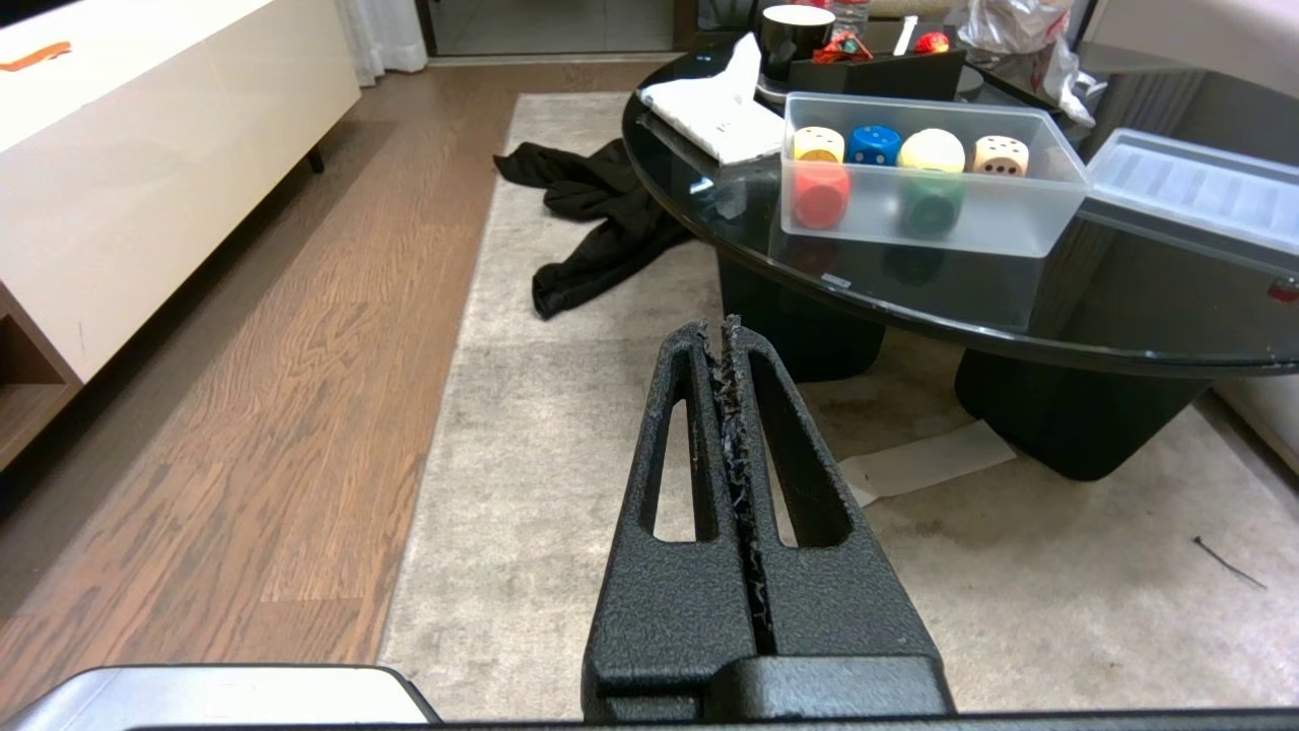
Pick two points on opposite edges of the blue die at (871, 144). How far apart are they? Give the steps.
Real span ~ 5.0 cm
Endpoints: (848, 142), (899, 147)
Span in the image = sqrt((899 - 848)**2 + (147 - 142)**2) = 51 px
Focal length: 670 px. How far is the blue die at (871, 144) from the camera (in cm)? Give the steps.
Distance = focal length * real span / span in the image = 670 * 5.0 / 51 = 65.7 cm
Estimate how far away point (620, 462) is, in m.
0.927
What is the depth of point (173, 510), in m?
0.887
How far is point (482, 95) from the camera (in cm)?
202.4
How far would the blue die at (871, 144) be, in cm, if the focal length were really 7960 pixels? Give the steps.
Distance = focal length * real span / span in the image = 7960 * 5.0 / 51 = 780.4 cm
